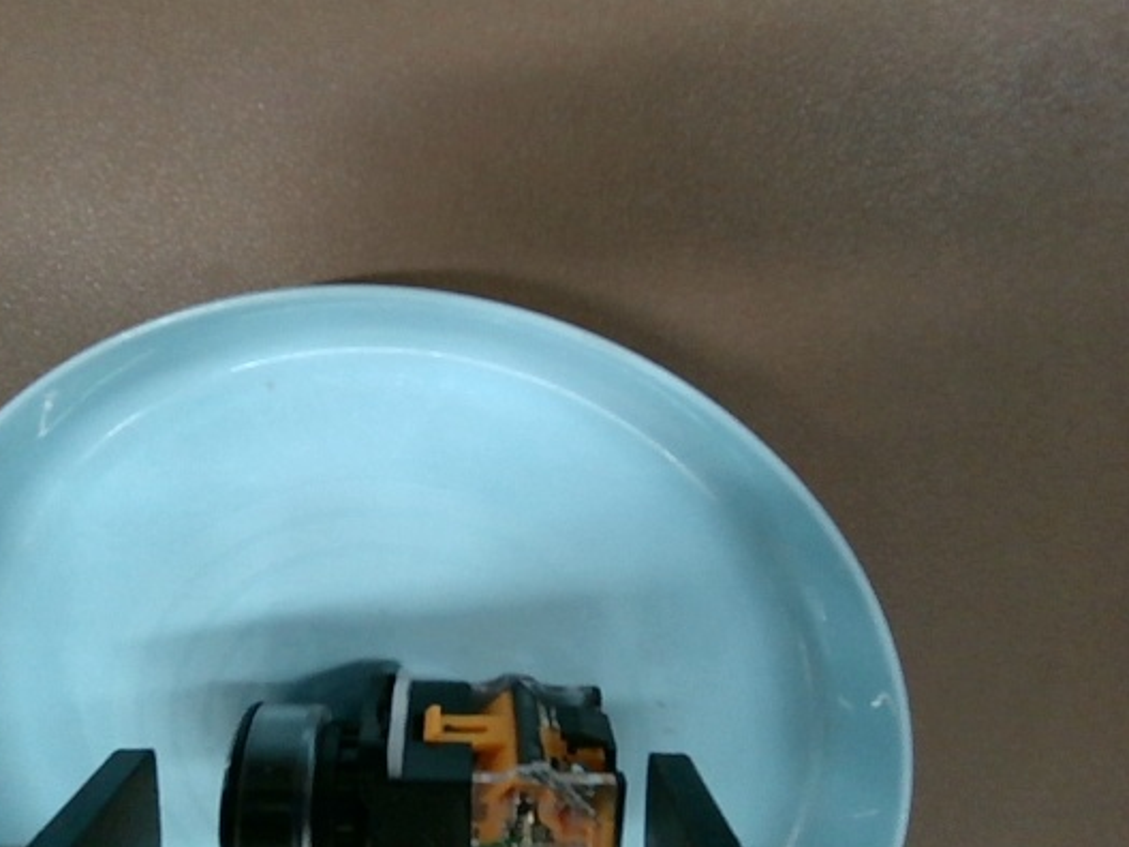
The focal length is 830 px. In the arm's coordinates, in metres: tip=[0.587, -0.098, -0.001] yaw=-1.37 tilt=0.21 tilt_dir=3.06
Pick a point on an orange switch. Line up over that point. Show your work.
Orange switch: pixel (469, 818)
Going straight down, the gripper lands at: (401, 797)
Error right in the image ≈ 0.015 m
Error up in the image ≈ 0.017 m (as if seen from straight overhead; perspective puts the point's pixel below the landing spot)
Image right, in the arm's axes = (cos(yaw), sin(yaw)) = (cos(-1.37), sin(-1.37)) = (0.199, -0.980)
Image up, in the arm's axes = (-sin(yaw), cos(yaw)) = (0.980, 0.199)
Move = error right · image right + error up · image up = 0.015 · (0.199, -0.980) + 0.017 · (0.980, 0.199) = (0.020, -0.011) m
New position = tip + move = (0.587, -0.098) + (0.020, -0.011) = (0.607, -0.109) m
Distance to move = √(0.020² + (-0.011)²) = 0.023 m
Lined up to begin with (within 0.02 m)? 0.023 ≥ 0.02, so no
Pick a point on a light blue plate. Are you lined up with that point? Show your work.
Light blue plate: pixel (405, 456)
Going straight down, the gripper lands at: (401, 797)
Error right in the image ≈ 0.003 m
Error up in the image ≈ 0.071 m
Image right, in the arm's axes = (cos(yaw), sin(yaw)) = (cos(-1.37), sin(-1.37)) = (0.199, -0.980)
Image up, in the arm's axes = (-sin(yaw), cos(yaw)) = (0.980, 0.199)
Move = error right · image right + error up · image up = 0.003 · (0.199, -0.980) + 0.071 · (0.980, 0.199) = (0.070, 0.011) m
New position = tip + move = (0.587, -0.098) + (0.070, 0.011) = (0.657, -0.087) m
Distance to move = √(0.070² + 0.011²) = 0.071 m
Lined up (within 0.02 m)? 0.071 ≥ 0.02, so no
